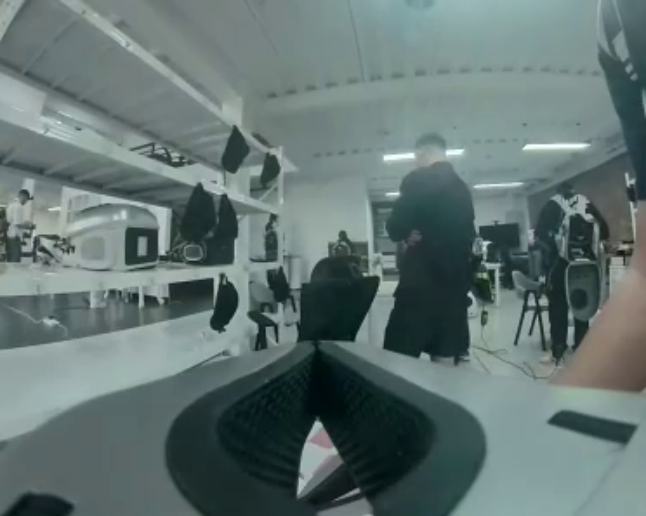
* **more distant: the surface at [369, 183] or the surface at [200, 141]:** The surface at [369, 183]
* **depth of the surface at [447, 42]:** 1.81 metres
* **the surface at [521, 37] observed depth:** 1.58 metres
